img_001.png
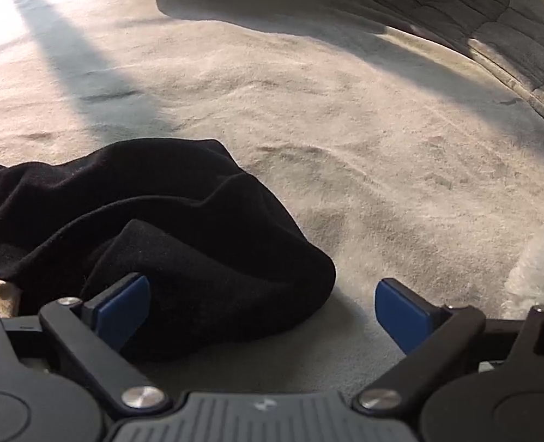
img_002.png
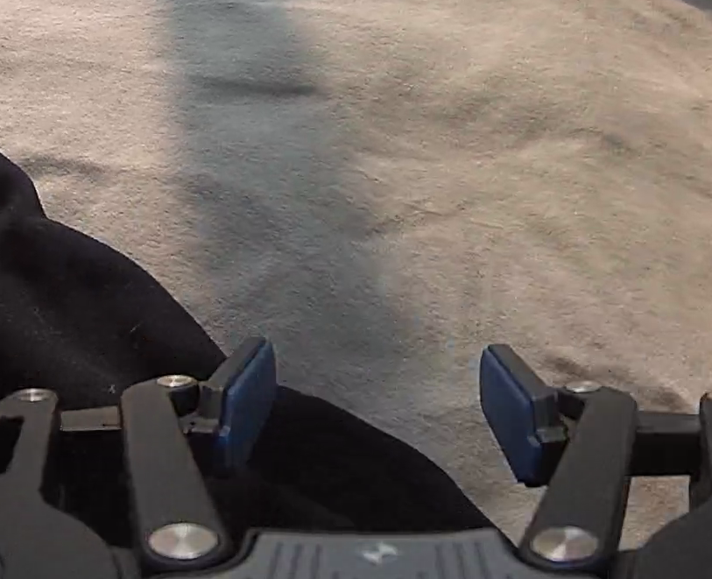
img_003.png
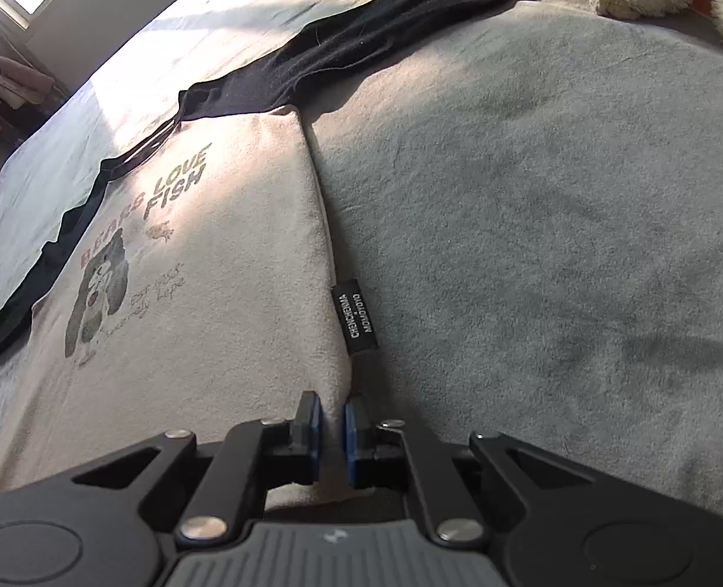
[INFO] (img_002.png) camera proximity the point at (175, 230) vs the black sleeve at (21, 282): The black sleeve at (21, 282)
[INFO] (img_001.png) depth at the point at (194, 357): 7.2 inches
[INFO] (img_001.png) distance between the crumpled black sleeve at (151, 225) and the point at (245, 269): 2.1 inches
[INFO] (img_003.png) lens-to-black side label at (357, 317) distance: 7.6 inches
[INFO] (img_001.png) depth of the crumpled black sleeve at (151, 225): 8.0 inches
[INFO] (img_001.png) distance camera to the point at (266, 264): 8.0 inches
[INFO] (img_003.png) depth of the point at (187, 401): 8.7 inches
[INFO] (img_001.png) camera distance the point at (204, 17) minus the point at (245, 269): 12.3 inches
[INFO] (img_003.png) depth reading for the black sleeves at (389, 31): 12.3 inches
